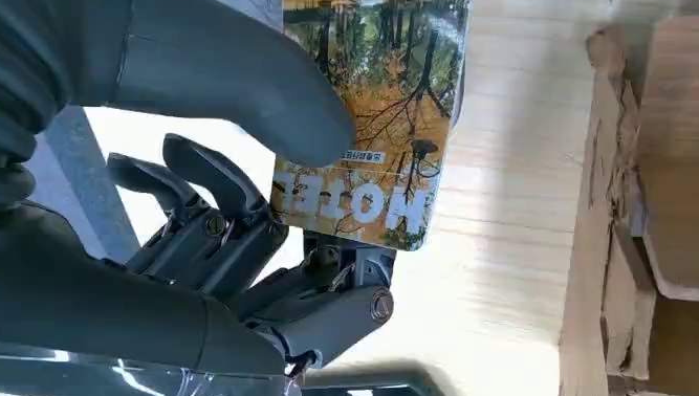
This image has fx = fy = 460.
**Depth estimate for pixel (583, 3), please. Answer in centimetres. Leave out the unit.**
13.0

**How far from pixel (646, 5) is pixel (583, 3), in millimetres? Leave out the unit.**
16

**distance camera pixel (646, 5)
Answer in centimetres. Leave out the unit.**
12.4

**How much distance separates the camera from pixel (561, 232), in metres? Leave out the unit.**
0.178

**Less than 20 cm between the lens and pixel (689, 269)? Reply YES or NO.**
YES

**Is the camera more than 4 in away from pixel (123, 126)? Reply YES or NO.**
YES

